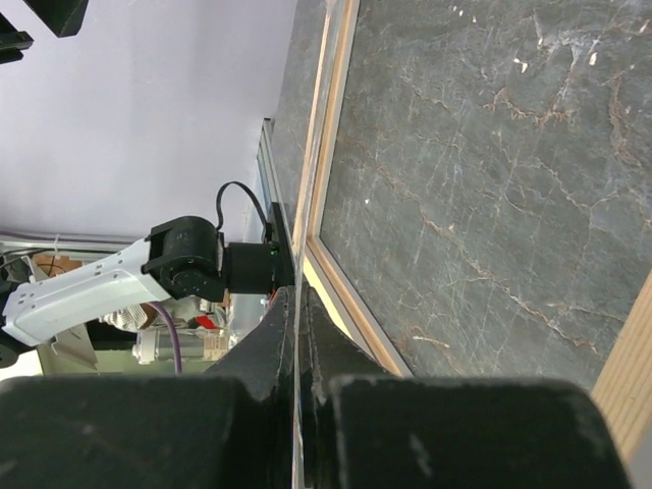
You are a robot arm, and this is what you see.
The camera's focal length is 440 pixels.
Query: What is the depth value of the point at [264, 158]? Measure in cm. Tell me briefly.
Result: Approximately 71.6 centimeters.
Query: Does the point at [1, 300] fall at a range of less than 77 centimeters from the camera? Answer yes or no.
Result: Yes
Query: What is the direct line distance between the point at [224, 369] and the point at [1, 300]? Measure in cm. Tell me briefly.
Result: ~54.2 centimeters
